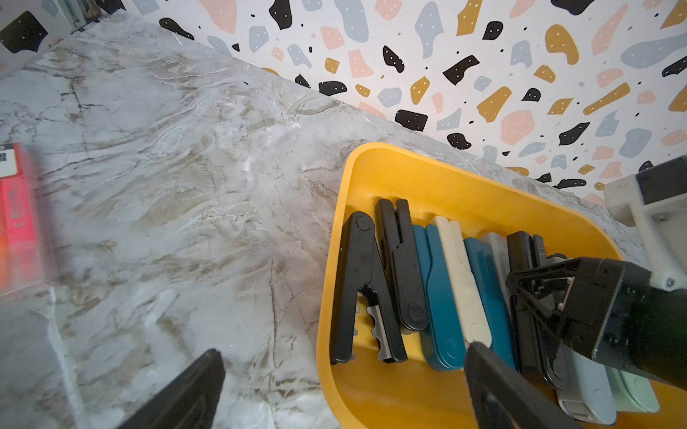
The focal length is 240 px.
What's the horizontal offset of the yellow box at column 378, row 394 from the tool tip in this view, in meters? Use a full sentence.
Taken left-right from the claw, the yellow box at column 378, row 394 is located 0.033 m right.
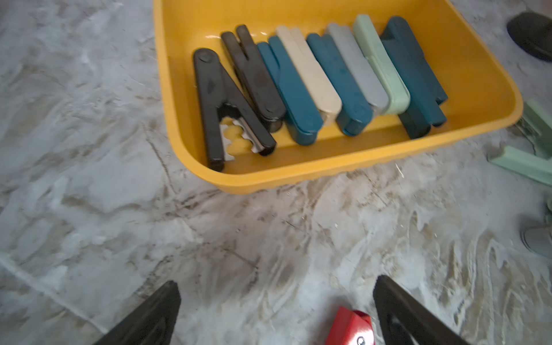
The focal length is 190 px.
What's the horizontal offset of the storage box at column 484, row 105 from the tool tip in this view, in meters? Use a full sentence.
Taken left-right from the claw, the storage box at column 484, row 105 is located 0.245 m right.
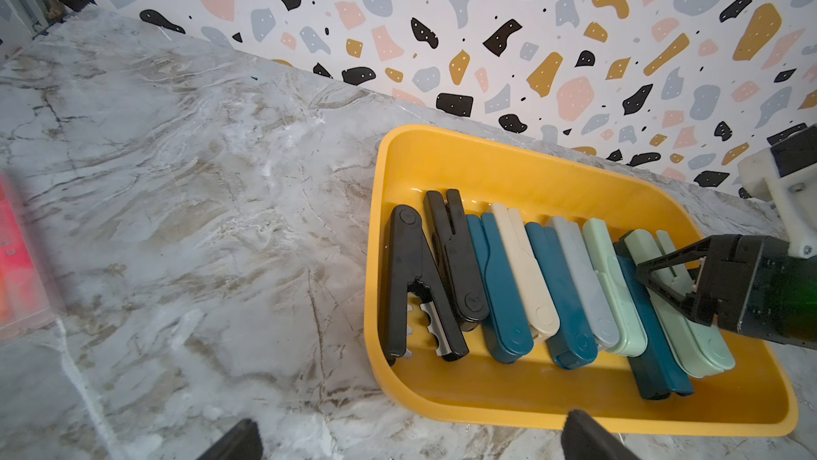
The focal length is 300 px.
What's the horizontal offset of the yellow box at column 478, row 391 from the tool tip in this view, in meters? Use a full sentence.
Taken left-right from the claw, the yellow box at column 478, row 391 is located 0.058 m right.
